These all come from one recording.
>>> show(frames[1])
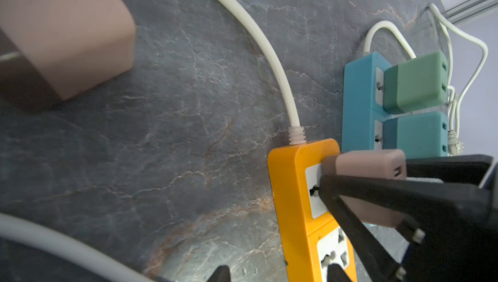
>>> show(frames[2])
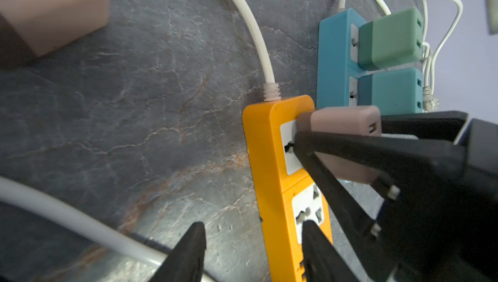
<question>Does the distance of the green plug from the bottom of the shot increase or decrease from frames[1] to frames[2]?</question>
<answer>increase</answer>
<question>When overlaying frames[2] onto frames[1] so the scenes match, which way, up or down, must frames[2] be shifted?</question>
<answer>down</answer>
